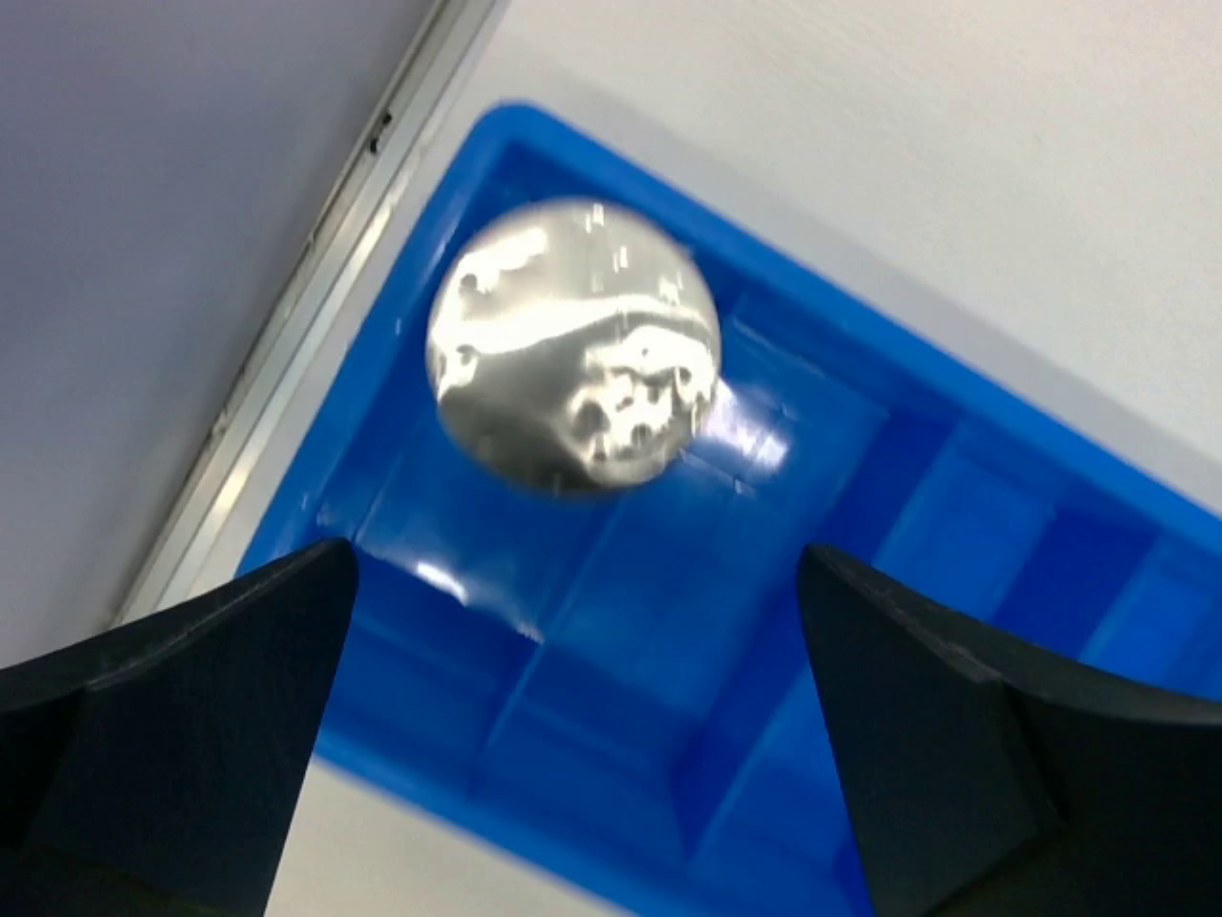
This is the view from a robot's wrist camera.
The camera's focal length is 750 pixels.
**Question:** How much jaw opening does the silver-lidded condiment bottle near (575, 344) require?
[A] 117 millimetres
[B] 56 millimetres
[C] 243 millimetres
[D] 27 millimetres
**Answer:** B

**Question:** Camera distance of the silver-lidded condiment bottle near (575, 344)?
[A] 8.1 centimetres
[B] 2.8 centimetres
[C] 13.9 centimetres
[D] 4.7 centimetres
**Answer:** C

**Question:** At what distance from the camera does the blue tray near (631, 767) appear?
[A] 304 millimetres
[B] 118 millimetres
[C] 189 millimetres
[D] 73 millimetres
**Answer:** A

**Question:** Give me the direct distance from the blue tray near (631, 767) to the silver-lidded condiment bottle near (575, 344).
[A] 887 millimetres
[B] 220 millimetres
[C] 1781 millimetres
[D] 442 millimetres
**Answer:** B

